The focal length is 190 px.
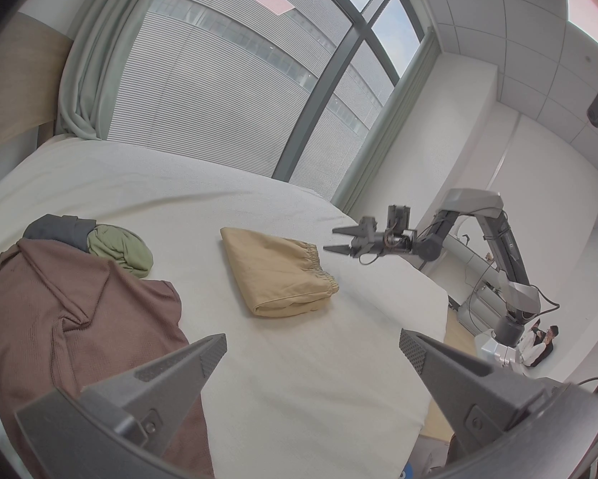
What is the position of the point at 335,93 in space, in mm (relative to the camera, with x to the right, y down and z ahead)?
(298, -1259, 1324)

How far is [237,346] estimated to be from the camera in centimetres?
25.0

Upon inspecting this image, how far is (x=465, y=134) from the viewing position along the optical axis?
1372 mm

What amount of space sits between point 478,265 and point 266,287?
257.7cm

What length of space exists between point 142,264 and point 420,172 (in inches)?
90.78

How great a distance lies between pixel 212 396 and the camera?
0.173 m

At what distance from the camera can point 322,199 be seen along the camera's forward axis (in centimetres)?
162.1

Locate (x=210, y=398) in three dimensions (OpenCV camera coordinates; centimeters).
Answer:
(-11.1, 19.3, 17.0)

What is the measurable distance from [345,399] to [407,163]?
7.385ft

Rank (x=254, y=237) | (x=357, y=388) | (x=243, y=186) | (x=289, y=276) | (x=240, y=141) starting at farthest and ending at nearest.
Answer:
(x=240, y=141) → (x=243, y=186) → (x=254, y=237) → (x=289, y=276) → (x=357, y=388)

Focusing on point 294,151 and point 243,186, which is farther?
point 294,151

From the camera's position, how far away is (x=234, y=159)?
1.308 metres

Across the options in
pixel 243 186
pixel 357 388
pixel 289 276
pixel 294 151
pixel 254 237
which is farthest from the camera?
pixel 294 151

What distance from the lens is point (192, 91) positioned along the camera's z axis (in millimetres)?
843

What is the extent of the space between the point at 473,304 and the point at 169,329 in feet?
9.010

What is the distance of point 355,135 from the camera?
175.2 centimetres

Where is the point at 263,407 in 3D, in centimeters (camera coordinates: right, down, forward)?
(-4.9, 21.5, 18.5)

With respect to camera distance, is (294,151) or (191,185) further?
(294,151)

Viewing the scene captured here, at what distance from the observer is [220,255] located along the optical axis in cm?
40.4

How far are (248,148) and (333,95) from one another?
0.857 m

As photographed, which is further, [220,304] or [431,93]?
[431,93]

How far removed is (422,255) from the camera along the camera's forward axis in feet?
1.263

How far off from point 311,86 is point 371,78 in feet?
2.338
